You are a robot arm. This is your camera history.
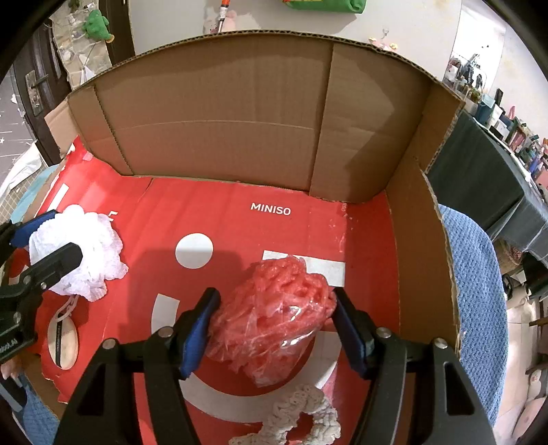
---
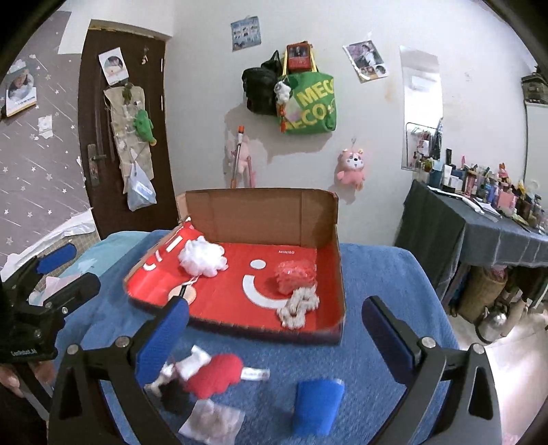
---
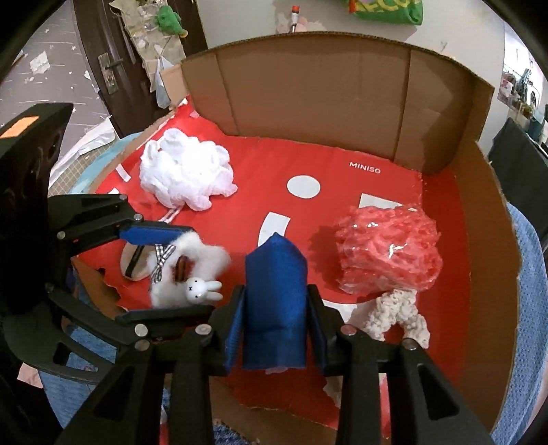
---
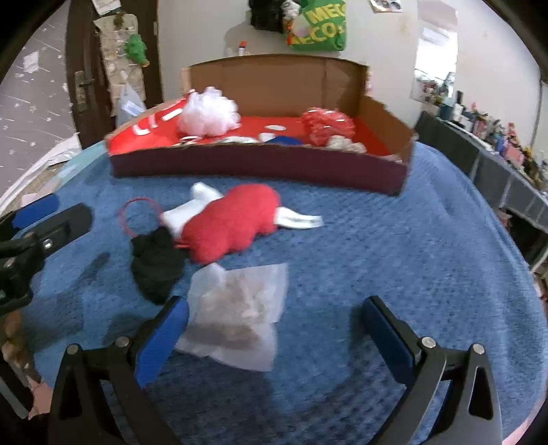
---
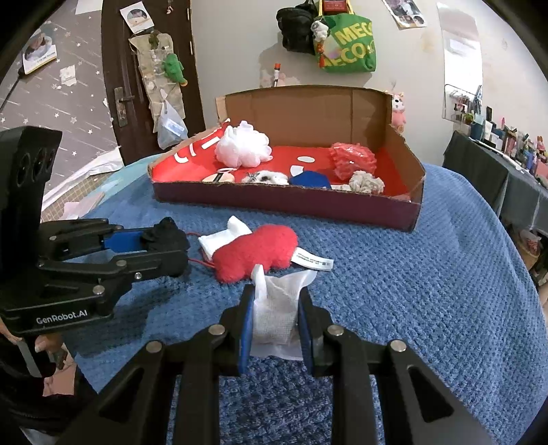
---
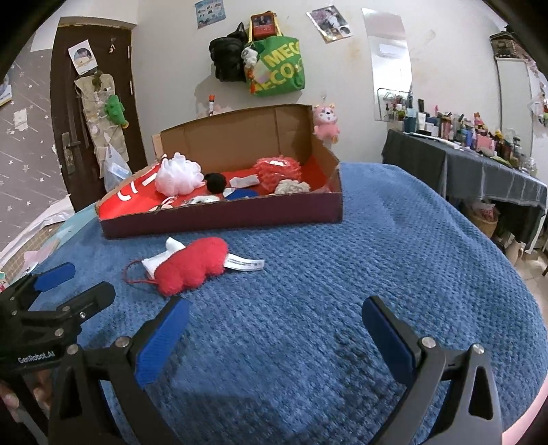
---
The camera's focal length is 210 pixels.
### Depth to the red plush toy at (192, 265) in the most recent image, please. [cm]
16.4cm

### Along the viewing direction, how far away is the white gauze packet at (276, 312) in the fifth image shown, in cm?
10.8cm

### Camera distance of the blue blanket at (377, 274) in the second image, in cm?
38.2cm

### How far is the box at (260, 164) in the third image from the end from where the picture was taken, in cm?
18.6cm

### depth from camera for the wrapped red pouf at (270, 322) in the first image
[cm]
8.6cm

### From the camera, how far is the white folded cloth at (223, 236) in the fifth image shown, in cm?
19.1cm

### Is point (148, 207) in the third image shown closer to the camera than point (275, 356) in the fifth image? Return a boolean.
false

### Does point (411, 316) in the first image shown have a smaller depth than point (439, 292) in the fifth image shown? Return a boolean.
true

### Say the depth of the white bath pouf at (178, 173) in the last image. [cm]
33.1cm

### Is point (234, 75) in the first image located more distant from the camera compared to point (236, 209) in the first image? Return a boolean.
false

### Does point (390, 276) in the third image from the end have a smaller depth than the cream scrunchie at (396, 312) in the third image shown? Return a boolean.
false

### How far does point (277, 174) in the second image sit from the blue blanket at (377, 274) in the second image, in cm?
110.3cm

